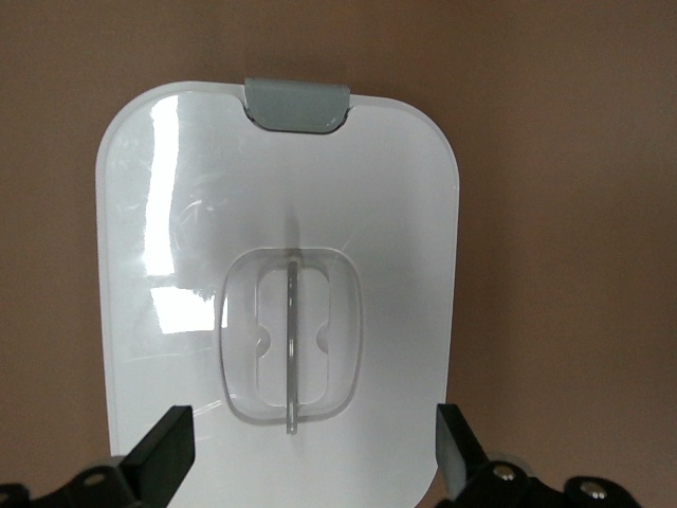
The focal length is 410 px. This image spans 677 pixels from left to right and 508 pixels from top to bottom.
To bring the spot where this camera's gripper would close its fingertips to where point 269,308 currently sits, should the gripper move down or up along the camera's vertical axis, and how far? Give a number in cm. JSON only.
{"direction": "up", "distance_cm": 2.9}

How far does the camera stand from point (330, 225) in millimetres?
273

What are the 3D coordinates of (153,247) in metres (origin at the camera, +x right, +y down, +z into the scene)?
(-0.114, -0.007, 0.249)

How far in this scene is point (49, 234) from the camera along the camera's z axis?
9.52 inches

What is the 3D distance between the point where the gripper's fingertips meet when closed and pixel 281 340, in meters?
0.116

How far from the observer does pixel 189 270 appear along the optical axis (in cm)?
25.6

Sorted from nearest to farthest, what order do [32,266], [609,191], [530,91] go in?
[32,266] < [530,91] < [609,191]

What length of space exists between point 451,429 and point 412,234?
0.571 feet

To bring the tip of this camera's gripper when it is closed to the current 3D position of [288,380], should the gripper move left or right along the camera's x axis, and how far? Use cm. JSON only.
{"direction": "left", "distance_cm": 2.6}

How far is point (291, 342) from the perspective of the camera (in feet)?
0.911

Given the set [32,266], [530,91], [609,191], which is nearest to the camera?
[32,266]

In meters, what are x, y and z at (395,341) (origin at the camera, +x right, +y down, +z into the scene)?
(0.039, 0.060, 0.297)

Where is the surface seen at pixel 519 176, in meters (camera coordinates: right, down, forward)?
(0.134, -0.062, 0.307)

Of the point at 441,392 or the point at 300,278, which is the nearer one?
the point at 300,278

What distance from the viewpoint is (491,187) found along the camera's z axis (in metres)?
0.303

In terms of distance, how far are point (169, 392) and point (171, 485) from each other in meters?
0.145

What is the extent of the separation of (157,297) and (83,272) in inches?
1.84

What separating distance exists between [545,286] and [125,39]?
1.105ft

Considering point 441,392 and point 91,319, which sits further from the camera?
point 441,392

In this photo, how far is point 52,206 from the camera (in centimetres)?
24.0

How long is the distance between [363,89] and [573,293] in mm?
233

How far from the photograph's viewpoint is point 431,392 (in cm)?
31.0

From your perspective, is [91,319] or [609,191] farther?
[609,191]

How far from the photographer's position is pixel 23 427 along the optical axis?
0.253 meters

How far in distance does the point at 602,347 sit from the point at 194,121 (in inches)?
14.31

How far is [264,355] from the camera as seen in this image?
0.275 metres

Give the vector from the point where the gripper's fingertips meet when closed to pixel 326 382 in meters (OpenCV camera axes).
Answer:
(-0.001, 0.025, 0.124)
